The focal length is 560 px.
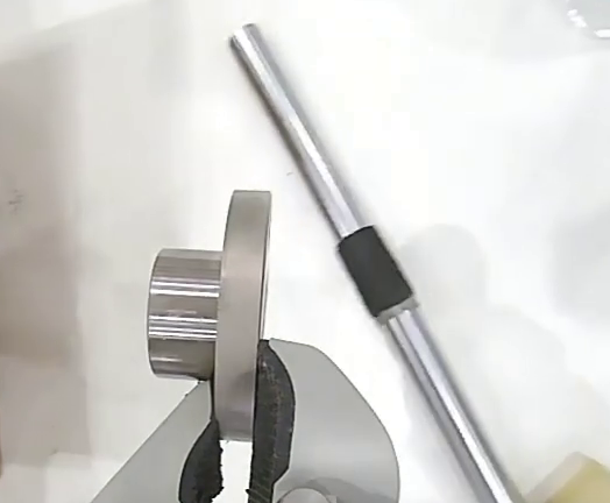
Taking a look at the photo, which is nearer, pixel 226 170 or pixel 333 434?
pixel 333 434

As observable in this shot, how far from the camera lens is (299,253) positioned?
0.835ft

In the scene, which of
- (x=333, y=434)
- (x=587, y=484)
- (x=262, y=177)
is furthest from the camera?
(x=262, y=177)

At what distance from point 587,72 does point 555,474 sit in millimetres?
150

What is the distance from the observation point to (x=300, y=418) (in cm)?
9.9

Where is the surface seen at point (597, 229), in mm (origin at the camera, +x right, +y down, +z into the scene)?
(106, -8, 216)

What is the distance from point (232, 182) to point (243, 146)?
0.02 metres

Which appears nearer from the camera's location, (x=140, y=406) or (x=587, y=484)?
(x=587, y=484)

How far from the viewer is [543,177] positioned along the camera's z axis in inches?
8.86

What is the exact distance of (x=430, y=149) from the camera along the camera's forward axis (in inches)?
9.48

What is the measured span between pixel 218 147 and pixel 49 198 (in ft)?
0.35

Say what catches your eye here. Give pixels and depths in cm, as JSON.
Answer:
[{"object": "flanged metal disc", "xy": [242, 287], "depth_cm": 11.7}, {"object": "rod", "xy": [349, 243], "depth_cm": 23.1}]

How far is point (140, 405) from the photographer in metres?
0.27

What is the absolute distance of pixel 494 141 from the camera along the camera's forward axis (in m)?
0.23

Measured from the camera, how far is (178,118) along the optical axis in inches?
11.17

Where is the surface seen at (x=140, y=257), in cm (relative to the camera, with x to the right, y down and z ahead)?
(-8.7, 0.3, 28.3)

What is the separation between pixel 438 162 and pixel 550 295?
6.8 cm

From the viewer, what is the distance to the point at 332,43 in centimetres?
26.1
